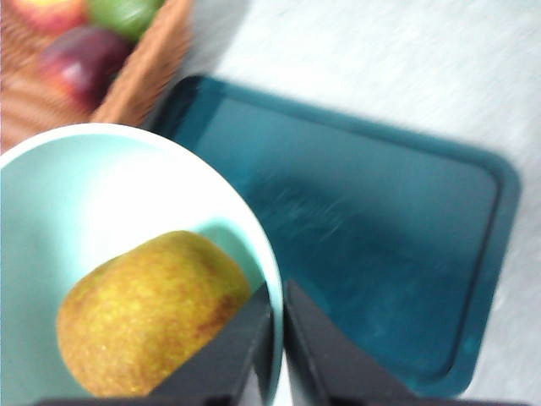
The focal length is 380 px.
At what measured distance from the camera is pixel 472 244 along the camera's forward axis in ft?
0.796

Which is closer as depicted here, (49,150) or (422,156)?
(49,150)

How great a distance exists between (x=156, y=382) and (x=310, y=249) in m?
0.156

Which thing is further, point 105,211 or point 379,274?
point 379,274

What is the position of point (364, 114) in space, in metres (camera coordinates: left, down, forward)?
(-0.065, -0.065, 0.284)

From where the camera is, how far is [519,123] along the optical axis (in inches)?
10.34

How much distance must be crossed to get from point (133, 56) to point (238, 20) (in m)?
0.112

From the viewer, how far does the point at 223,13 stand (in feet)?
1.099

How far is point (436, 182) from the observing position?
0.845 ft

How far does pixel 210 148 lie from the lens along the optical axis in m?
0.296

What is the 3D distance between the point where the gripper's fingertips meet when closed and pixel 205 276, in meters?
0.026

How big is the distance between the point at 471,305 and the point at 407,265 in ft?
0.140

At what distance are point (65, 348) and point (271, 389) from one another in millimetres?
75

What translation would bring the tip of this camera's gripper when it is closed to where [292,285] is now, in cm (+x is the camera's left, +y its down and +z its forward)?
(-0.4, -0.4, -0.6)

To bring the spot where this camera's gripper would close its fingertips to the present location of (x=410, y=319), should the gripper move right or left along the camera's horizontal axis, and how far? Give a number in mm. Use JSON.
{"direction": "right", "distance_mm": 81}

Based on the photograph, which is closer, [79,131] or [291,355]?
[291,355]

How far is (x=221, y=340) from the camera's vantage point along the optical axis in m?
0.085

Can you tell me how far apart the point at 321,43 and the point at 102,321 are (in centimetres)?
26.6

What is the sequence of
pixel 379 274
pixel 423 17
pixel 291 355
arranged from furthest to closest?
pixel 423 17
pixel 379 274
pixel 291 355

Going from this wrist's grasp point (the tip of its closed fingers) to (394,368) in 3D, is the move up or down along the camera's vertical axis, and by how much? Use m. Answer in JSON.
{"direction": "down", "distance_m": 0.070}

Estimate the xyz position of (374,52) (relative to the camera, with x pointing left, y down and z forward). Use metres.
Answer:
(-0.076, -0.117, 0.298)

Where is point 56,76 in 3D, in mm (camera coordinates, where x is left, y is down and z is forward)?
(153, -87, 264)

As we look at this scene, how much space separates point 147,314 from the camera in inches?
4.76

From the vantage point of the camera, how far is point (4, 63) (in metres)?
0.334

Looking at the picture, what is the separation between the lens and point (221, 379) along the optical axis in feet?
0.233

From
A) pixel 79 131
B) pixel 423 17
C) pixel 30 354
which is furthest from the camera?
pixel 423 17

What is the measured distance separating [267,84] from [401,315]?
198mm
